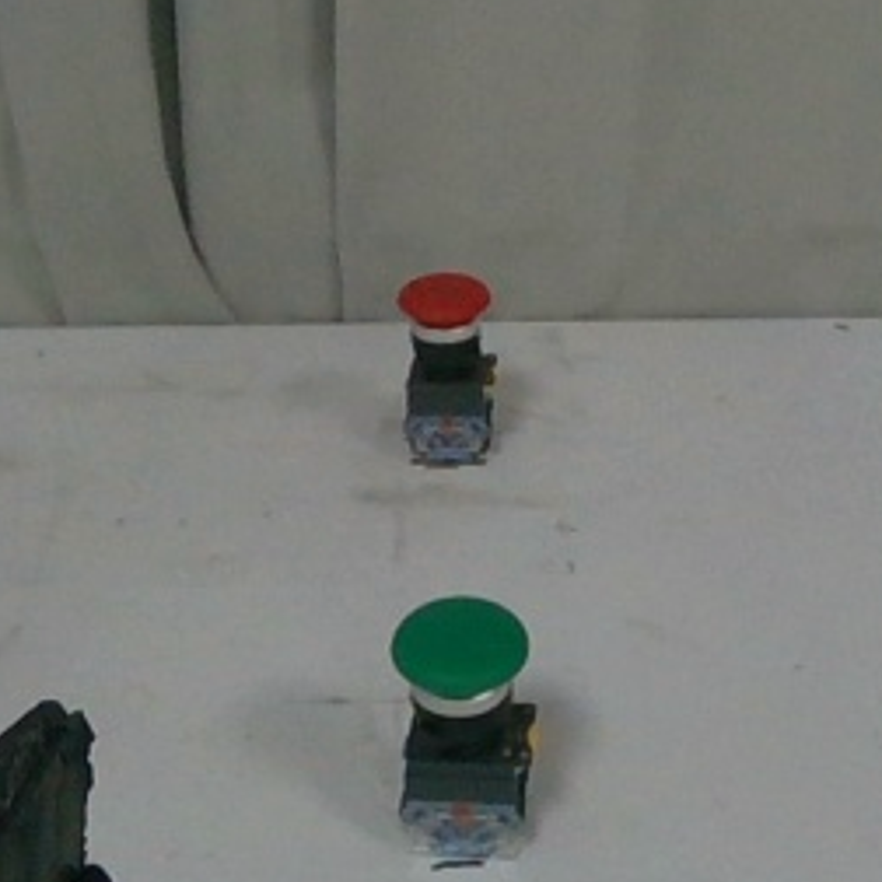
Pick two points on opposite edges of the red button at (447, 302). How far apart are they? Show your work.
Real size ≈ 3.7 cm
Edges: (397, 302), (488, 302)
Size in the image = 488 − 397 = 91 px
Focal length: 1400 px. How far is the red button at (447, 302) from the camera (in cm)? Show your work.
Distance = focal length × real size ÷ size in the image = 1400 × 3.7 ÷ 91 = 56.9 cm
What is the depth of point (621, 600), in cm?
51.6
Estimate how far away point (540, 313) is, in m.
0.694
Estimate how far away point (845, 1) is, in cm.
59.1
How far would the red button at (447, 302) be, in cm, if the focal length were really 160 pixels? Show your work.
Distance = focal length × real size ÷ size in the image = 160 × 3.7 ÷ 91 = 6.5 cm
